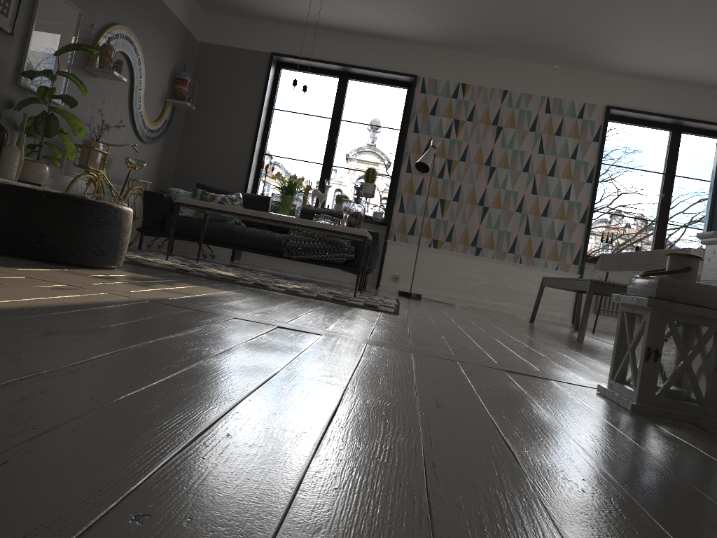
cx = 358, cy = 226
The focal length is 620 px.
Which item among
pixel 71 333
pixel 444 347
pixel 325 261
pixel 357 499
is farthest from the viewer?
pixel 325 261

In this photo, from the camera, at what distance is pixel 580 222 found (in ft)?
23.9

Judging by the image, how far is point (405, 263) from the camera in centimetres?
738

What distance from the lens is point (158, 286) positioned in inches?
111

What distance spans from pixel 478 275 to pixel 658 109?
2.89m

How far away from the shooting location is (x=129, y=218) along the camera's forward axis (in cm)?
327

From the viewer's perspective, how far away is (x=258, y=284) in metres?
3.87

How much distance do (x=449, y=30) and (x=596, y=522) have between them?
668 centimetres

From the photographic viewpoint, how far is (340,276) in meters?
7.70

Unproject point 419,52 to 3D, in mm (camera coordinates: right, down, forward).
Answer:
(747, -2117, 7552)

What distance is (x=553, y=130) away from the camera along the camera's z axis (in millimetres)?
7375

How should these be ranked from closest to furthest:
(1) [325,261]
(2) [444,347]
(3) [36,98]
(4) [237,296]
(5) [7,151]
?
(2) [444,347] < (4) [237,296] < (5) [7,151] < (3) [36,98] < (1) [325,261]

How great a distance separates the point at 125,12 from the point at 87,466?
5996mm

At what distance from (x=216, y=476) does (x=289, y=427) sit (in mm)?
257

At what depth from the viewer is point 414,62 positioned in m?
7.55

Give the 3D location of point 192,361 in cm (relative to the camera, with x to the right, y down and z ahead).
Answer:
(-36, 29, 133)

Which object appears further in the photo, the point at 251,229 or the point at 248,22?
the point at 248,22

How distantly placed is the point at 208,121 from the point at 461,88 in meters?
3.14

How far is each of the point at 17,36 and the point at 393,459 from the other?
15.3 ft

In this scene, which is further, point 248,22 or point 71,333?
point 248,22

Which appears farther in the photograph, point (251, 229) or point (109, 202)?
point (251, 229)

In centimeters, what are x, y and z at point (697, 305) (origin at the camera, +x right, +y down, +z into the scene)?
(95, 22, 174)

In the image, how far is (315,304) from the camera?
11.2 ft
